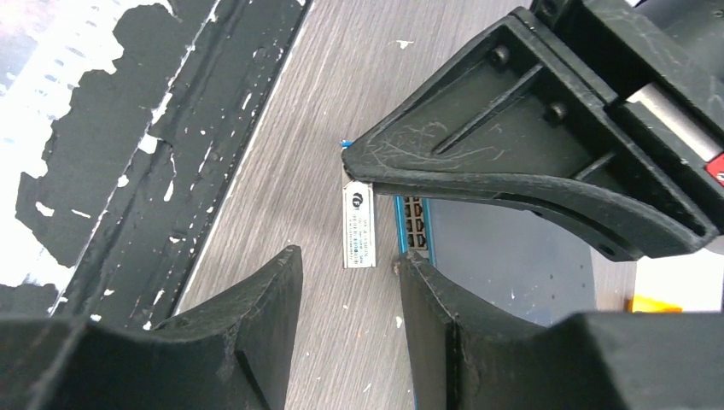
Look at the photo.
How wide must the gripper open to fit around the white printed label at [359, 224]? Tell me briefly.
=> Looks like 0.012 metres.
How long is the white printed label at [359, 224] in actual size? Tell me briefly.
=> Best guess, 0.035 metres.
